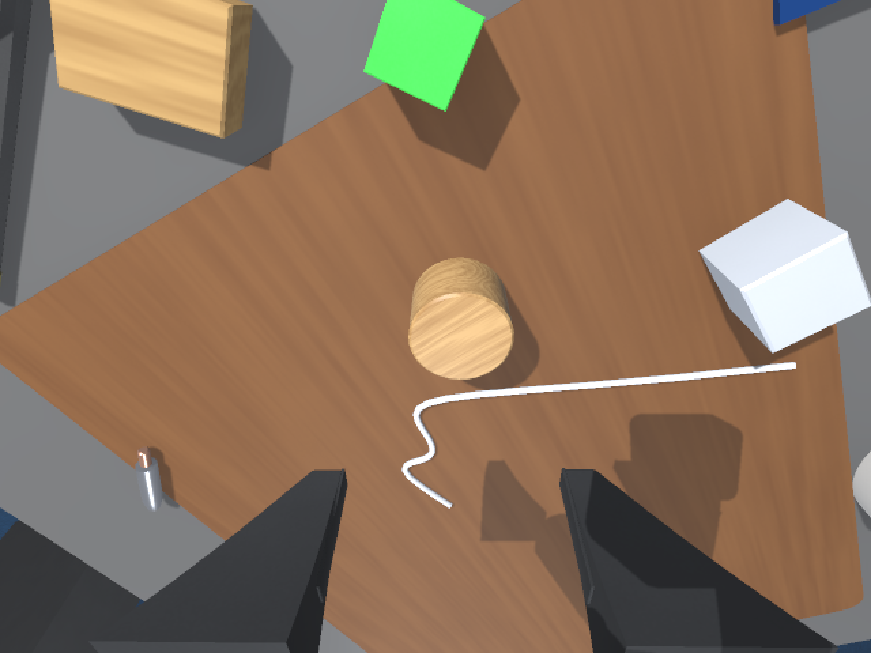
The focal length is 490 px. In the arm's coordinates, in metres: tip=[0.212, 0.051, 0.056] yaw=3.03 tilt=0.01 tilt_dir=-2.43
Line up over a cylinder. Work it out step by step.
Cylinder: pixel (460, 320)
Spot straight below the gripper: (449, 330)
Gap right in the image ≈ 0.004 m
Gap up in the image ≈ 0.004 m
Image right, in the arm's axes = (cos(yaw), sin(yaw)) = (cos(3.03), sin(3.03)) = (-0.994, 0.111)
Image up, in the arm's axes = (-sin(yaw), cos(yaw)) = (-0.111, -0.994)
Move = gap right * image right + gap up * image up = 0.004 * (-0.994, 0.111) + 0.004 * (-0.111, -0.994) = (-0.004, -0.004) m
Target = tip + move = (0.212, 0.051) + (-0.004, -0.004) = (0.208, 0.047) m
Distance to move = sqrt((-0.004)^2 + (-0.004)^2) = 0.006 m
Lined up before the move (within 0.02 m)? 0.006 < 0.02, so yes
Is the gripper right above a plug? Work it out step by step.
Plug: pixel (149, 479)
Spot straight below the gripper: (449, 330)
Gap right in the image ≈ -0.154 m
Gap up in the image ≈ -0.102 m
Image right, in the arm's axes = (cos(yaw), sin(yaw)) = (cos(3.03), sin(3.03)) = (-0.994, 0.111)
Image up, in the arm's axes = (-sin(yaw), cos(yaw)) = (-0.111, -0.994)
Move = gap right * image right + gap up * image up = -0.154 * (-0.994, 0.111) + (-0.102) * (-0.111, -0.994) = (0.164, 0.084) m
Target = tip + move = (0.212, 0.051) + (0.164, 0.084) = (0.376, 0.135) m
Distance to move = sqrt(0.164^2 + 0.084^2) = 0.184 m
Lined up (within 0.02 m)? 0.184 >= 0.02, so no
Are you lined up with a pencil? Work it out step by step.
Pencil: pixel (10, 93)
Spot straight below the gripper: (449, 330)
Gap right in the image ≈ -0.138 m
Gap up in the image ≈ 0.076 m
Image right, in the arm's axes = (cos(yaw), sin(yaw)) = (cos(3.03), sin(3.03)) = (-0.994, 0.111)
Image up, in the arm's axes = (-sin(yaw), cos(yaw)) = (-0.111, -0.994)
Move = gap right * image right + gap up * image up = -0.138 * (-0.994, 0.111) + 0.076 * (-0.111, -0.994) = (0.129, -0.091) m
Target = tip + move = (0.212, 0.051) + (0.129, -0.091) = (0.341, -0.040) m
Distance to move = sqrt(0.129^2 + (-0.091)^2) = 0.158 m
Lined up (within 0.02 m)? 0.158 >= 0.02, so no
